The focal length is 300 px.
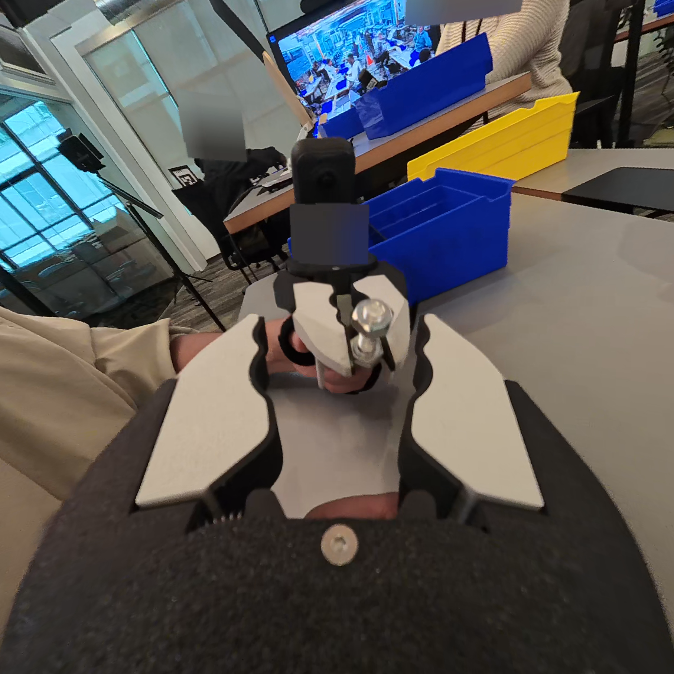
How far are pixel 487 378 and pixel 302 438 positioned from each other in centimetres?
24.0

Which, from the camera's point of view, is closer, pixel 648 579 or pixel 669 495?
pixel 648 579

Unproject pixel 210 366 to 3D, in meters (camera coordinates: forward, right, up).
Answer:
(0.094, -0.039, -0.009)

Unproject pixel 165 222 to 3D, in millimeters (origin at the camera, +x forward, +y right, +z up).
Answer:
(4358, -2460, 1635)

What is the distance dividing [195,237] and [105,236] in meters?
1.110

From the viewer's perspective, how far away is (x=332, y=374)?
0.248 meters

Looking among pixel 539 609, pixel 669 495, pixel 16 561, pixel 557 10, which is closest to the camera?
pixel 539 609

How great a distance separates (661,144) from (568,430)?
274.2 cm

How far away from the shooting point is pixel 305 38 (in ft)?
9.716

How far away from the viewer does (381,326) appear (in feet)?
0.426

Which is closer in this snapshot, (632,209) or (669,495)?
(669,495)

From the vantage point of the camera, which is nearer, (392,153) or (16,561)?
(16,561)

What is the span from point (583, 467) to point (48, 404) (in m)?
0.429

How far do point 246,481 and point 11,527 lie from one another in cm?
32.5

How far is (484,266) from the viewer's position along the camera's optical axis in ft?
1.228

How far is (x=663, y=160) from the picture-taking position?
427mm

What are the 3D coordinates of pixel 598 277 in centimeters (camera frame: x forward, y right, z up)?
(30.1, 26.9, 6.0)

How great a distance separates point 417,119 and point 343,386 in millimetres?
772

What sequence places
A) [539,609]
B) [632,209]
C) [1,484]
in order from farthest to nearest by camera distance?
[632,209]
[1,484]
[539,609]

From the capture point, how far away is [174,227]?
4.410 m

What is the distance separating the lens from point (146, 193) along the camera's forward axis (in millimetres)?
4153

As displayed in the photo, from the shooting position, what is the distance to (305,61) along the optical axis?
305.8cm

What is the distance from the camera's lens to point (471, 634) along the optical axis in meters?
0.040
